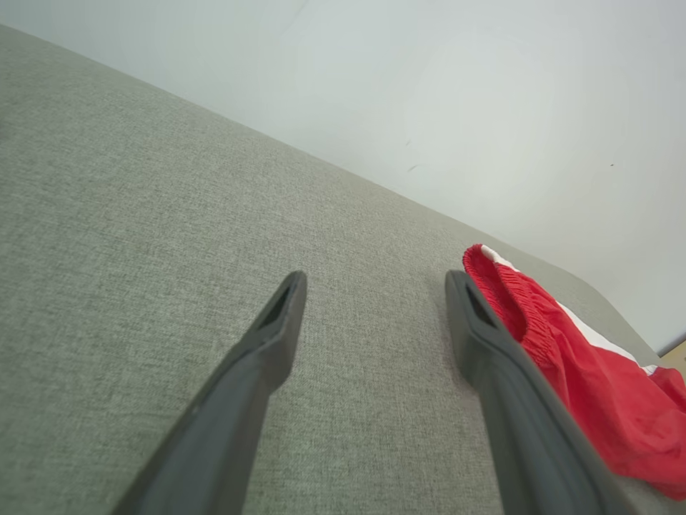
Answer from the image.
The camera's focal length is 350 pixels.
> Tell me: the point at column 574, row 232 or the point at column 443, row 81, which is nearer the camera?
point at column 443, row 81
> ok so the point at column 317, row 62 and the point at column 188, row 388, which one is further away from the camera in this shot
point at column 317, row 62
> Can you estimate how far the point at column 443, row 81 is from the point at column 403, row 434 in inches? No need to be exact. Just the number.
20
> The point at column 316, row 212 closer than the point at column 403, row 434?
No.
